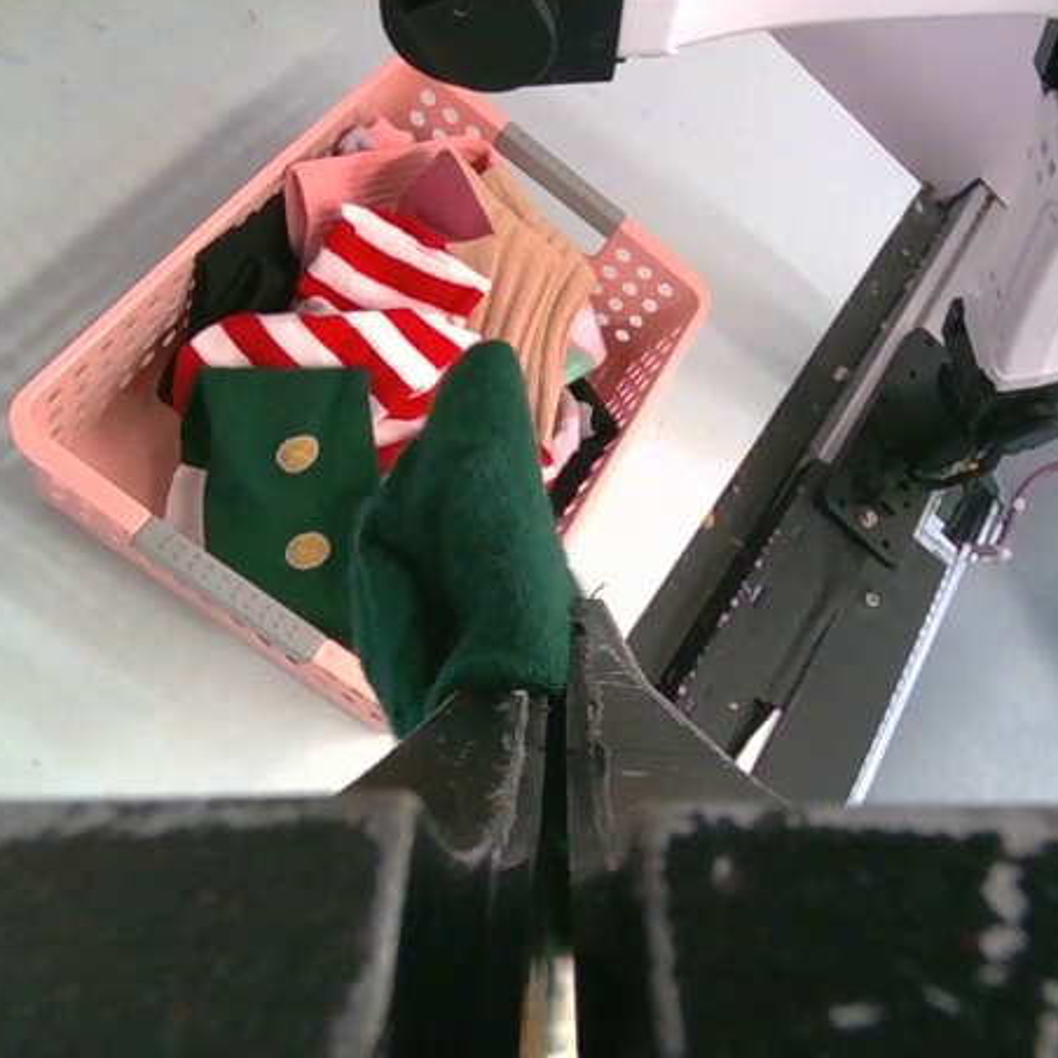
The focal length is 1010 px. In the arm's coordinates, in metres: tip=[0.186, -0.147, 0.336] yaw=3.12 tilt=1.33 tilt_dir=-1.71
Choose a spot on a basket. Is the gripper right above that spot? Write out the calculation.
Basket: pixel (94, 427)
Spot straight below the gripper: (233, 835)
Error right in the image ≈ -0.083 m
Error up in the image ≈ 0.169 m
Image right, in the arm's axes = (cos(yaw), sin(yaw)) = (cos(3.12), sin(3.12)) = (-1.000, 0.022)
Image up, in the arm's axes = (-sin(yaw), cos(yaw)) = (-0.022, -1.000)
Move = error right × image right + error up × image up = -0.083 × (-1.000, 0.022) + 0.169 × (-0.022, -1.000) = (0.079, -0.171) m
Target = tip + move = (0.186, -0.147) + (0.079, -0.171) = (0.265, -0.318) m
Length of the move = √(0.079² + (-0.171)²) = 0.188 m
Lined up (within 0.02 m)? 0.188 ≥ 0.02, so no
